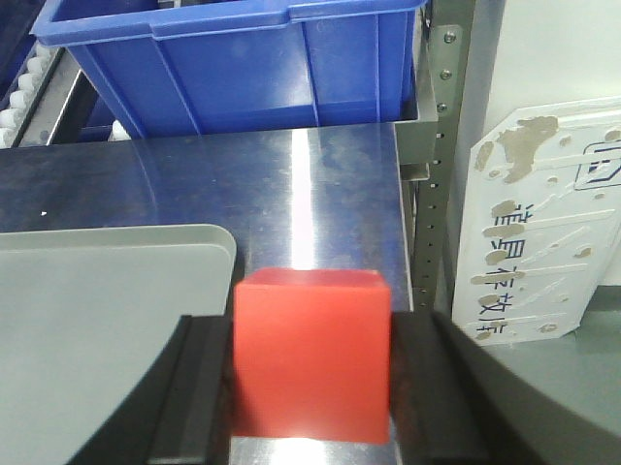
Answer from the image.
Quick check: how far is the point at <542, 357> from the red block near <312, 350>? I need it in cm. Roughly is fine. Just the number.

123

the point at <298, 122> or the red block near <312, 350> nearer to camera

red block near <312, 350>

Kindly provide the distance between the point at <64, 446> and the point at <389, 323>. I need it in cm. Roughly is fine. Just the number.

31

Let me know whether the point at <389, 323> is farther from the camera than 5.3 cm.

Yes.

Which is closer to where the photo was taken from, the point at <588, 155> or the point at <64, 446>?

point at <64, 446>

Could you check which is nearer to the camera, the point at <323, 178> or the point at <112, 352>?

point at <112, 352>

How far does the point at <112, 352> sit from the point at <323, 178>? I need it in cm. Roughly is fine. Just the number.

23

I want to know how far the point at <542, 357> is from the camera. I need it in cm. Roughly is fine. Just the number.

115

